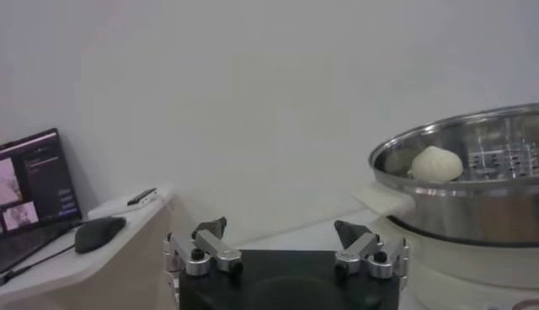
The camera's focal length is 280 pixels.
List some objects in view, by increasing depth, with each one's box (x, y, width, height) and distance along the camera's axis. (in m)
- metal steamer pot: [355, 104, 184, 144]; 0.271 m
- white electric cooker: [353, 104, 186, 206]; 0.295 m
- white steamed bun: [412, 146, 51, 37]; 0.436 m
- black computer mouse: [75, 216, 51, 38]; 0.499 m
- laptop: [0, 128, 82, 145]; 0.740 m

